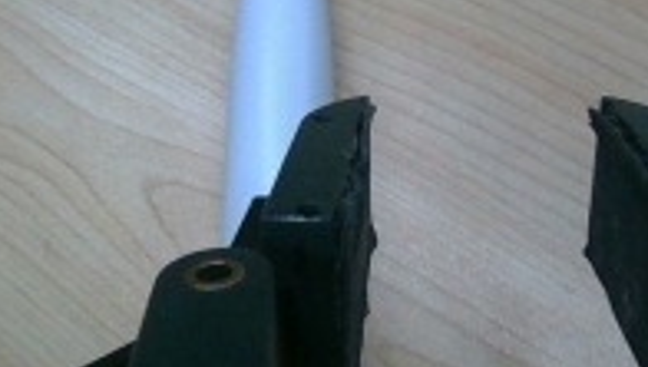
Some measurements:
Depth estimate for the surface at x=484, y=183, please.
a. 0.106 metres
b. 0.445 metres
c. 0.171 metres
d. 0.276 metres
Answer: c
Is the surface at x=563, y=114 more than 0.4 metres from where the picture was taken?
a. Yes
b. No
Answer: b
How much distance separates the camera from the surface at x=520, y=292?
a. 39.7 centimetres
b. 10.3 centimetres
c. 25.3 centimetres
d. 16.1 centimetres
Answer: d
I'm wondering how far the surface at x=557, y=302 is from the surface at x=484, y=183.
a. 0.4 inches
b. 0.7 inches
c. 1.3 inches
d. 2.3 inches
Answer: c
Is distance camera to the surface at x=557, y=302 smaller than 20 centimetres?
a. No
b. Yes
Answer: b
